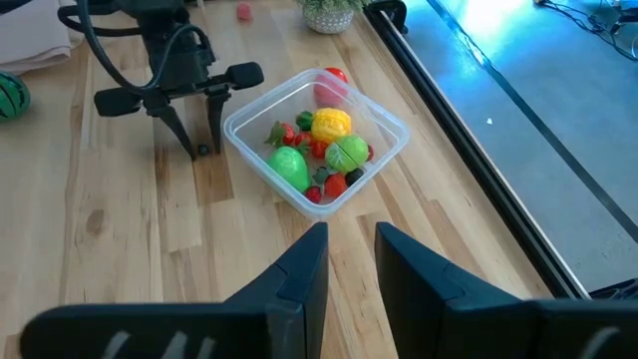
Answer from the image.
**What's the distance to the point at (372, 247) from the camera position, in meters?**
0.383 metres

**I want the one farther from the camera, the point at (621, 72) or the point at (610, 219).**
The point at (621, 72)

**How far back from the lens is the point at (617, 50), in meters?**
2.528 metres

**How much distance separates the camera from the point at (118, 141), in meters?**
0.427 metres

